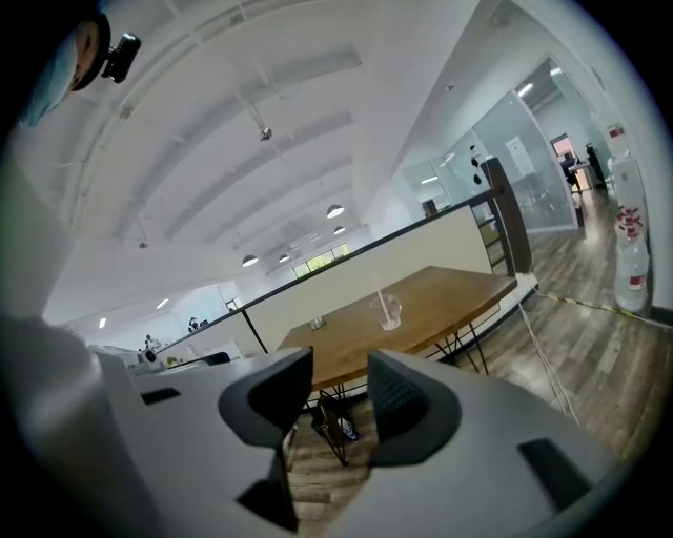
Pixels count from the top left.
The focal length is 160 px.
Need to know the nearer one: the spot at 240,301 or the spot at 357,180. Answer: the spot at 357,180
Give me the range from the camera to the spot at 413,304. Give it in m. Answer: 0.59 m
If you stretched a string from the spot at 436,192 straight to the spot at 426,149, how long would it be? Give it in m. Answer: 1.13 m
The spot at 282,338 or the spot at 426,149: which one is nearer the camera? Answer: the spot at 282,338
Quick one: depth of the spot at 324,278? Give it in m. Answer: 0.99 m
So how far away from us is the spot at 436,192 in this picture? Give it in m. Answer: 3.45 m
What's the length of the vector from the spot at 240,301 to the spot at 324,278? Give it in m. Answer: 6.46 m
